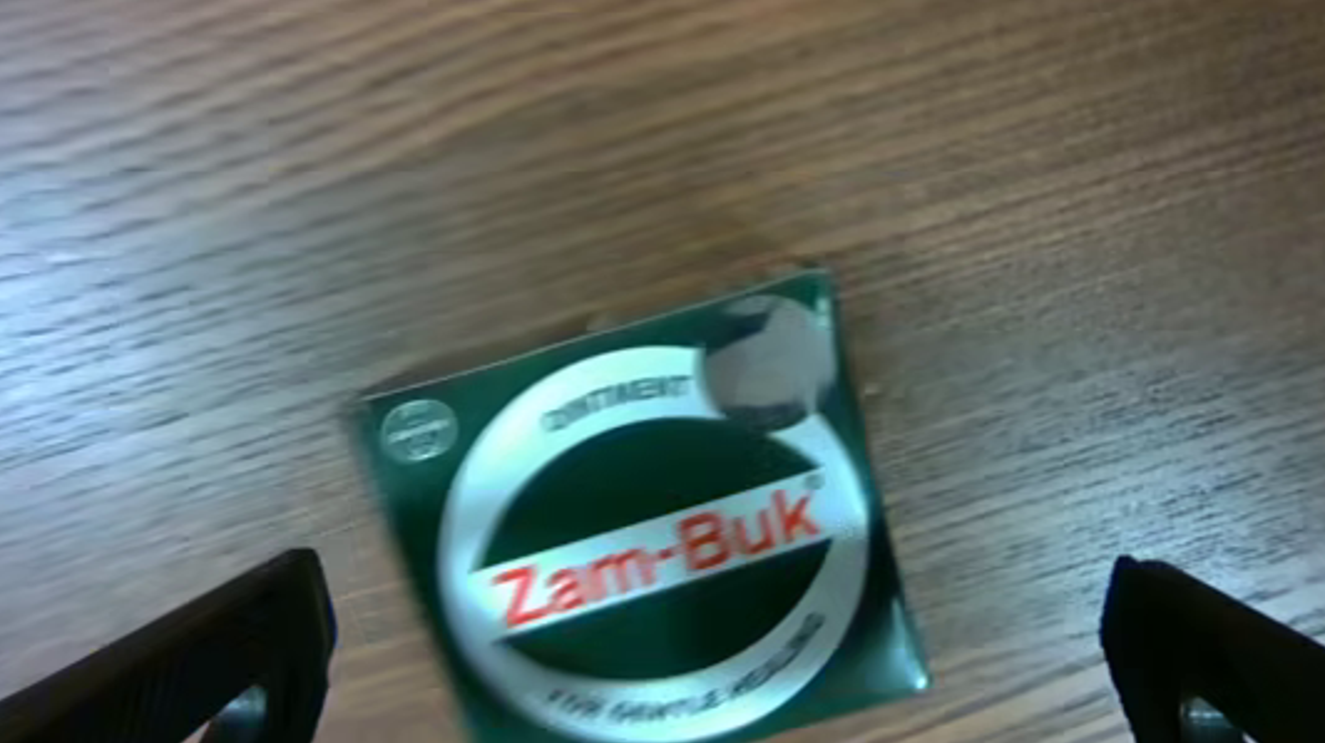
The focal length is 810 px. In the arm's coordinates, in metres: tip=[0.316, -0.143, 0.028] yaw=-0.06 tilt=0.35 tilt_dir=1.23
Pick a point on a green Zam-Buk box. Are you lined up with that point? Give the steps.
Green Zam-Buk box: at (635, 515)
Going straight down, the gripper lands at: (727, 545)
Gap right in the image ≈ -0.012 m
Gap up in the image ≈ 0.004 m
Image right, in the arm's axes = (cos(yaw), sin(yaw)) = (cos(-0.06), sin(-0.06)) = (0.998, -0.060)
Image up, in the arm's axes = (-sin(yaw), cos(yaw)) = (0.060, 0.998)
Move = gap right × image right + gap up × image up = -0.012 × (0.998, -0.060) + 0.004 × (0.060, 0.998) = (-0.012, 0.005) m
Goal = tip + move = (0.316, -0.143) + (-0.012, 0.005) = (0.304, -0.138) m
Length of the move = √((-0.012)² + 0.005²) = 0.013 m
Lined up (within 0.02 m)? 0.013 < 0.02, so yes
